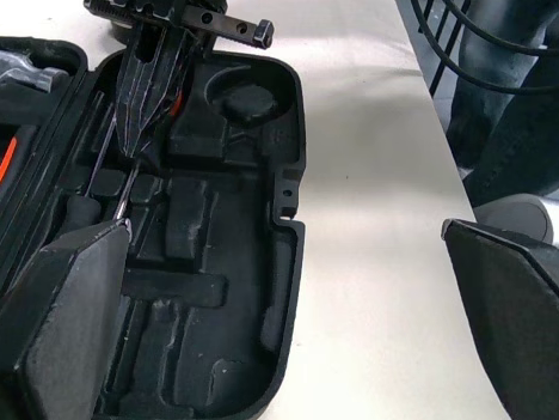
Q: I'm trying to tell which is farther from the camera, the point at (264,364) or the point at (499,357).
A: The point at (264,364)
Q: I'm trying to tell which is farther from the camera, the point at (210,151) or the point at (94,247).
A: The point at (210,151)
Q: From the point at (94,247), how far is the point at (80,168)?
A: 18.6 centimetres
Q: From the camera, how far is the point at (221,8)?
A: 25.5 centimetres
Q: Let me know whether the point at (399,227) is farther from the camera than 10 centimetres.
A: Yes
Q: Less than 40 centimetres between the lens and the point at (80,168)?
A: Yes
